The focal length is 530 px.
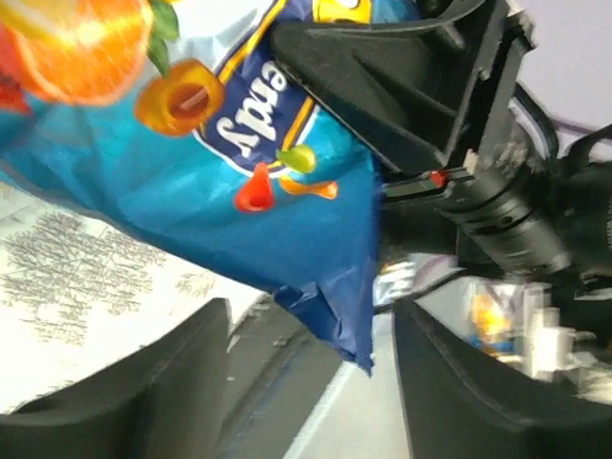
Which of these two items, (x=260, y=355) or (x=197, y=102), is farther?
(x=260, y=355)

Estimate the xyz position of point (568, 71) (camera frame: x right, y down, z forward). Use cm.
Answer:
(32.6, -19.6, 64.7)

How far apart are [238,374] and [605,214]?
224 mm

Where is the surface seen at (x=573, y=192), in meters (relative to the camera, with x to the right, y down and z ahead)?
(0.128, -0.018, 0.248)

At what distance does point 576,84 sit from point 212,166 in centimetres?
62.9

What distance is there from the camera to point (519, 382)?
3.32 inches

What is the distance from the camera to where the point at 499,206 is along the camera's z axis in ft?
0.832

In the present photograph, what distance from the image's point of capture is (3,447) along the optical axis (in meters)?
0.045

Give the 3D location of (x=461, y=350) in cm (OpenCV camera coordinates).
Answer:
(3.0, 2.3, 10.0)

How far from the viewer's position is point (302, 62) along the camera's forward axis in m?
0.183

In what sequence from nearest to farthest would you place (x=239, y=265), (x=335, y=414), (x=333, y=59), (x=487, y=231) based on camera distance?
(x=239, y=265)
(x=333, y=59)
(x=487, y=231)
(x=335, y=414)

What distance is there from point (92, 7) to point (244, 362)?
23.5 cm

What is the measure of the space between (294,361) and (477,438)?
0.325 m

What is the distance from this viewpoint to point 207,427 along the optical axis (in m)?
0.112

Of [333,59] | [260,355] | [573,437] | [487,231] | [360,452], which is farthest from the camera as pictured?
[360,452]

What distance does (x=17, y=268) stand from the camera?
0.205m

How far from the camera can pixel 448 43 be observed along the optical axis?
22.3 cm

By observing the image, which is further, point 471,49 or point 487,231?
point 487,231

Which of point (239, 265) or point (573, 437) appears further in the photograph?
point (239, 265)

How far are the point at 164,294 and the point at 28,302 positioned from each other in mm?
72

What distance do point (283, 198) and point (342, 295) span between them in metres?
0.037

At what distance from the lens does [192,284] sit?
0.289m

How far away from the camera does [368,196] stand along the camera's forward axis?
191 mm
